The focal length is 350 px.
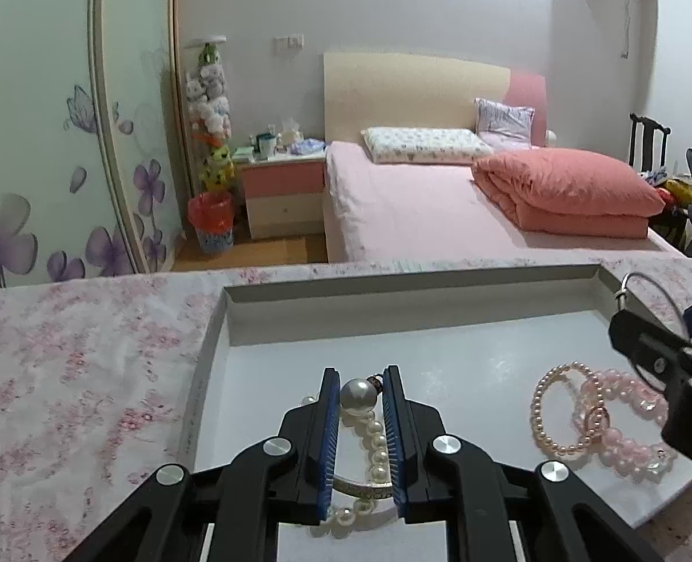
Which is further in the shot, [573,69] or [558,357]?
[573,69]

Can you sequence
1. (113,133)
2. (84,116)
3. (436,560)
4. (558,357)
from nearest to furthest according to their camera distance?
(436,560) → (558,357) → (84,116) → (113,133)

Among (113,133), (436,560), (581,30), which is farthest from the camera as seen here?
(581,30)

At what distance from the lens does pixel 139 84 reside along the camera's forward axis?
1262 millimetres

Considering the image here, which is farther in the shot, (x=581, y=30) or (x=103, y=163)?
(x=581, y=30)

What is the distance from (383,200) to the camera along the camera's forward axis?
49.82 inches

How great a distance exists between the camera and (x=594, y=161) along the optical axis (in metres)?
1.051

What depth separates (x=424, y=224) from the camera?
110.2 centimetres

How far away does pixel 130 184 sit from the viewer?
1286 millimetres

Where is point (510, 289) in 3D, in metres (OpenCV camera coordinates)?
(0.130, 0.006, 0.259)

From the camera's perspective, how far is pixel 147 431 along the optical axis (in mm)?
172

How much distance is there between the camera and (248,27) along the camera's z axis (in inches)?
62.17

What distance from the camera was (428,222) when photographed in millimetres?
1118

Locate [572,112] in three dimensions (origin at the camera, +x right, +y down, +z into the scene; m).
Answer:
(1.623, -1.246, 1.958)

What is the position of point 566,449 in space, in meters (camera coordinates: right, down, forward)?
(0.121, 0.093, 0.151)

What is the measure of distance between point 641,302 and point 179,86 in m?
2.186

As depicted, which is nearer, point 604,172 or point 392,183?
point 604,172

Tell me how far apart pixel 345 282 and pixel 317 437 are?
0.563 ft

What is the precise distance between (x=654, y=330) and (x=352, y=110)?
6.666 ft

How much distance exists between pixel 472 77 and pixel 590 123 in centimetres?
109.5

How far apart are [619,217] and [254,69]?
1.968 metres

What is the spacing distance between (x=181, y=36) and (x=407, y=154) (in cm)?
151.7

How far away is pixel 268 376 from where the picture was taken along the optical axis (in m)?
0.212
